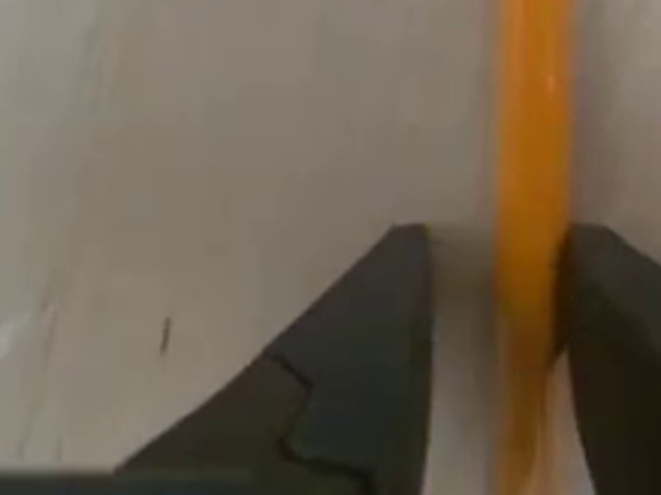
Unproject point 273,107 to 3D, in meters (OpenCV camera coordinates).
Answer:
(-0.005, -0.013, 0.088)

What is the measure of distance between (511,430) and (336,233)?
0.025 metres

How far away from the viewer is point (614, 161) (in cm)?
8.6

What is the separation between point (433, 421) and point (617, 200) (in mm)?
27

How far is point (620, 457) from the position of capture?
3.43 inches

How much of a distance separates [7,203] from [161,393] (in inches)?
0.91

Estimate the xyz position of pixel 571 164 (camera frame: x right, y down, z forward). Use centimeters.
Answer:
(2.2, -0.8, 8.7)

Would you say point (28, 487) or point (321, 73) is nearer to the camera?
point (28, 487)

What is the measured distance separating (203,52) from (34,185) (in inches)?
0.81

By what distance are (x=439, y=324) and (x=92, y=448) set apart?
0.036 meters

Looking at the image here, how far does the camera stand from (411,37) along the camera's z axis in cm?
8.5

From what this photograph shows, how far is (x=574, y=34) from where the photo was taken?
85 millimetres

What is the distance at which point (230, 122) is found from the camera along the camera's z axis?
8.8cm

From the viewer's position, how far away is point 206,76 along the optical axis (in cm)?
8.7

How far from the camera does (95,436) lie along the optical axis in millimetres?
100

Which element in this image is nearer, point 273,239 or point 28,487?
point 28,487

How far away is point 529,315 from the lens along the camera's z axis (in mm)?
90

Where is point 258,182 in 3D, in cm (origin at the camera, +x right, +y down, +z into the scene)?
(-0.6, -0.6, 9.0)

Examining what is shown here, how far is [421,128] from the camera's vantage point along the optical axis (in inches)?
3.44
